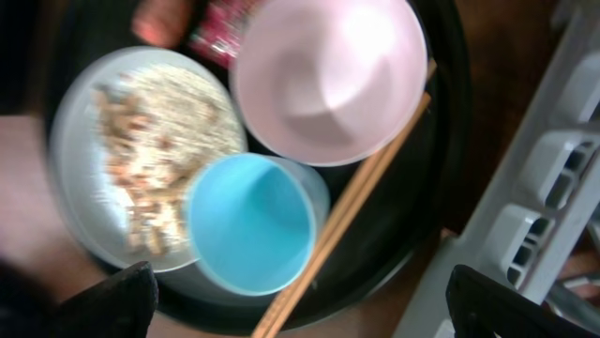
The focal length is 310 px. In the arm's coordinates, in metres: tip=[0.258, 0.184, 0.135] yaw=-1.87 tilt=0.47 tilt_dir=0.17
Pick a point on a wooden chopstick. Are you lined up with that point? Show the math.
Wooden chopstick: at (366, 178)
Where the gripper would land: (337, 213)
Gap right in the image ~ 0.020 m
Gap up in the image ~ 0.025 m
Image right, in the arm's axes = (cos(yaw), sin(yaw)) = (cos(-1.87), sin(-1.87)) = (-0.295, -0.956)
Image up, in the arm's axes = (-sin(yaw), cos(yaw)) = (0.956, -0.295)
Move = gap right * image right + gap up * image up = 0.020 * (-0.295, -0.956) + 0.025 * (0.956, -0.295) = (0.018, -0.026) m
Goal = tip + move = (0.258, 0.184) + (0.018, -0.026) = (0.276, 0.158) m
Distance to move = sqrt(0.018**2 + (-0.026)**2) = 0.032 m
Lined up (within 0.02 m)? 0.032 >= 0.02, so no
